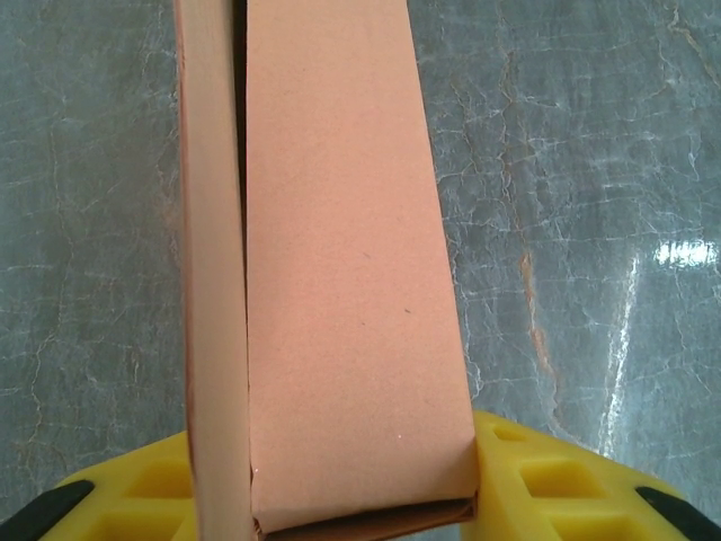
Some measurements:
Operator: How far is the narrow side panel at (x=208, y=282) away from the spot at pixel (x=557, y=280)?
A. 17.5 cm
B. 10.3 cm
Robot: A
Operator: What's the 3D distance the spot at pixel (x=671, y=477) to the spot at pixel (x=624, y=92)?
A. 51.5 cm
B. 10.6 cm
C. 30.4 cm
D. 17.9 cm
Robot: D
Operator: Give the depth of the narrow side panel at (x=208, y=282) relative to the camera.
A. 6.3 cm
B. 4.3 cm
C. 9.3 cm
Robot: A
Operator: Compute the depth of the spot at pixel (x=557, y=280) in camera coordinates.
A. 11.9 cm
B. 19.8 cm
C. 55.3 cm
D. 33.1 cm
Robot: B
Operator: Relative to the spot at pixel (x=425, y=174), how far back does the spot at pixel (x=571, y=18) sit?
A. 8.8 cm
B. 14.8 cm
Robot: B
Operator: Determine whether the spot at pixel (x=558, y=336) is positioned farther from the camera than the spot at pixel (x=624, y=92).
A. No
B. Yes
Robot: A
